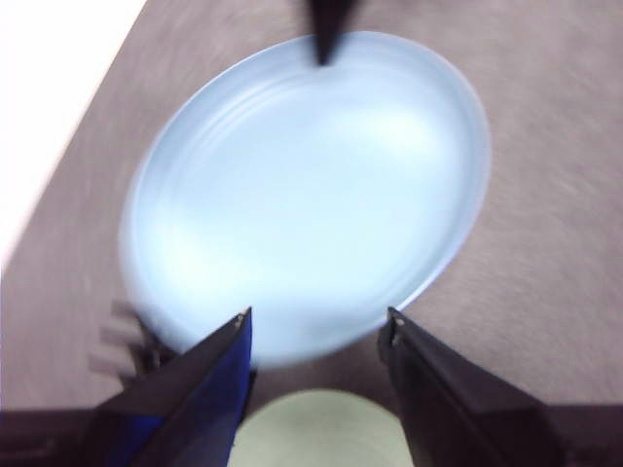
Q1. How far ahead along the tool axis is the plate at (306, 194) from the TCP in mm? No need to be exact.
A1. 147 mm

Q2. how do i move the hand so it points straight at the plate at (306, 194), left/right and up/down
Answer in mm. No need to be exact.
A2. Left by 9 mm; up by 2 mm

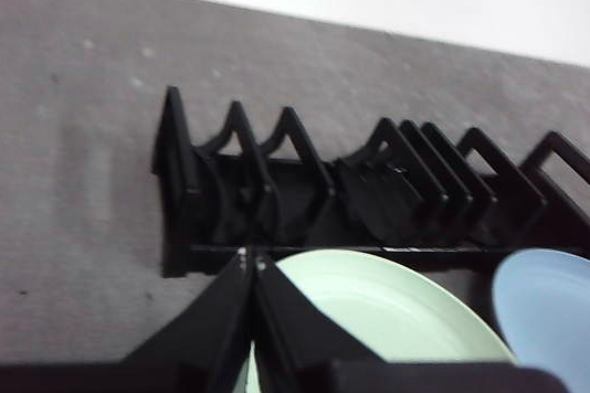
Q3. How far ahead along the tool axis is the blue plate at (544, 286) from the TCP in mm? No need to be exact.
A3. 262 mm

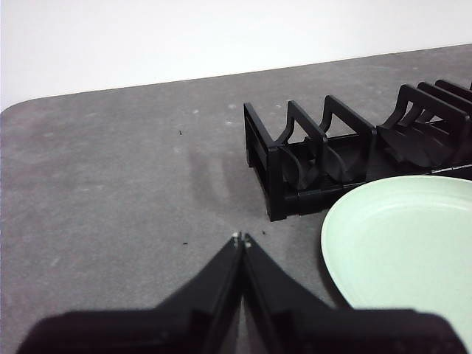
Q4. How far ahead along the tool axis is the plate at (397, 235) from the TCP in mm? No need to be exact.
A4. 157 mm

